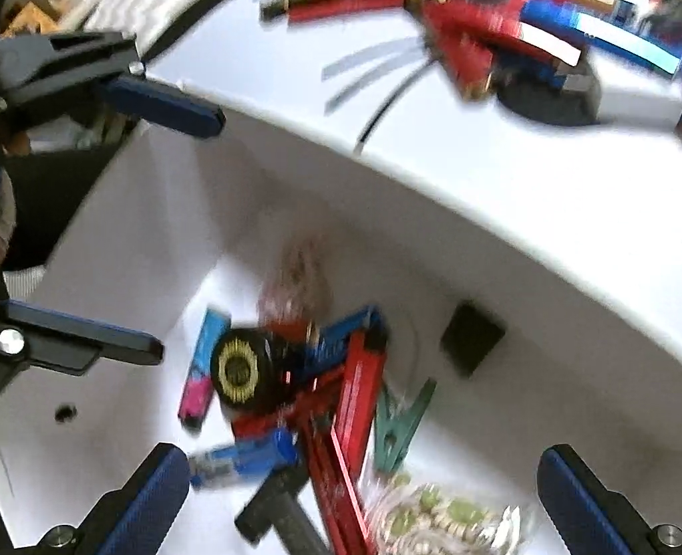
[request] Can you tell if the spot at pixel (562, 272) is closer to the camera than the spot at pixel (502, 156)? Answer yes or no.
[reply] yes
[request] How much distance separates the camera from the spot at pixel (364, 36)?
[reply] 23 cm
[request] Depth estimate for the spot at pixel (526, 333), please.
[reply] 17 cm
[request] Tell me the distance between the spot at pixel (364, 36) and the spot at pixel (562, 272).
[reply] 20 cm
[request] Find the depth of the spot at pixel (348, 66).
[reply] 22 cm
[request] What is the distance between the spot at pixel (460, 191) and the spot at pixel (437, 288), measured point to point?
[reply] 7 cm
